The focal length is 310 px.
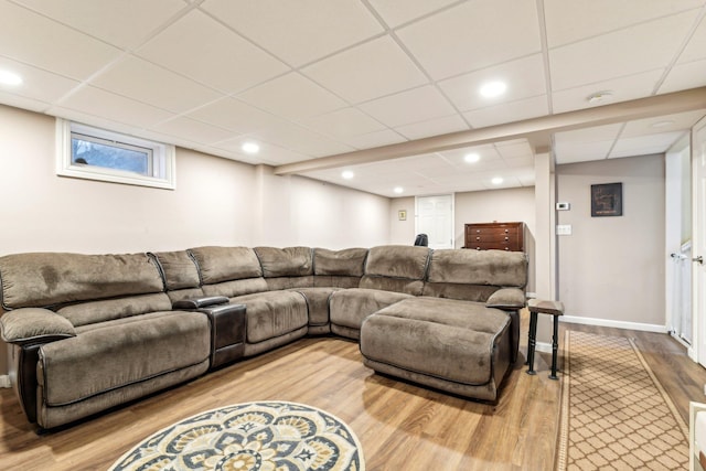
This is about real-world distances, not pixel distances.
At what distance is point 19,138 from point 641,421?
5.10 metres

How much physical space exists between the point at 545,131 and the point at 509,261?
1265mm

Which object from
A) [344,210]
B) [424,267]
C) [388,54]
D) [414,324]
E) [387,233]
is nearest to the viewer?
[388,54]

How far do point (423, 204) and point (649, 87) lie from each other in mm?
5580

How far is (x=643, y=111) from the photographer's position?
2.41 metres

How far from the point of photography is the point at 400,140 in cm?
356

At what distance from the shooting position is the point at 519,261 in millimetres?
3047

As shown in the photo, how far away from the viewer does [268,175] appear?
185 inches

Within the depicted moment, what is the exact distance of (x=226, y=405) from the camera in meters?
2.10

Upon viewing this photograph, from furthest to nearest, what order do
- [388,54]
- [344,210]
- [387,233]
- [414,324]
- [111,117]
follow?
[387,233], [344,210], [111,117], [414,324], [388,54]

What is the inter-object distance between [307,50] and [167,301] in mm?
2541

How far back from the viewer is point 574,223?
171 inches

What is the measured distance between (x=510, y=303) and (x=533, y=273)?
4.23m

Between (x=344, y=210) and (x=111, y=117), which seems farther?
(x=344, y=210)

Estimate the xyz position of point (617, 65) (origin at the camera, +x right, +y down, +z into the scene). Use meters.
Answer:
(1.66, -1.07, 1.93)

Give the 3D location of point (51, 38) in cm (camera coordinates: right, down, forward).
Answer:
(-164, -107, 167)

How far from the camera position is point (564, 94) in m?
2.33

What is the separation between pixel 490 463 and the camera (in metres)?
1.55

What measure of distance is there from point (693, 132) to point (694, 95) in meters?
0.99

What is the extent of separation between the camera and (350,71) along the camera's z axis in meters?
2.04

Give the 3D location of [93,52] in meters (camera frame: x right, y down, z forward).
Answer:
(-1.53, -1.08, 1.81)

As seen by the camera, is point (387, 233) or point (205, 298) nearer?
point (205, 298)
